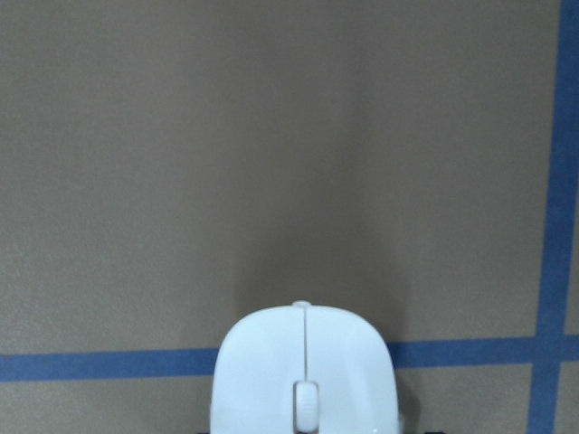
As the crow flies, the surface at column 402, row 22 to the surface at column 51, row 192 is 13 cm.
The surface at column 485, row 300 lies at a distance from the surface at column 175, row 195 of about 11 cm.
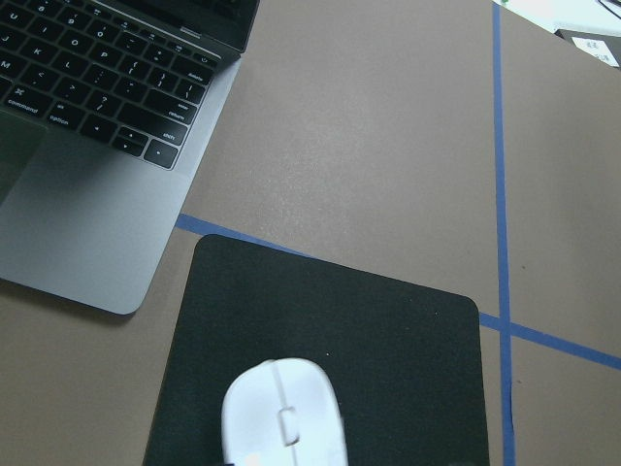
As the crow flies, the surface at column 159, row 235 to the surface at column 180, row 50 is 14 cm.
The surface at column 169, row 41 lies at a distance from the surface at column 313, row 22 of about 13 cm.
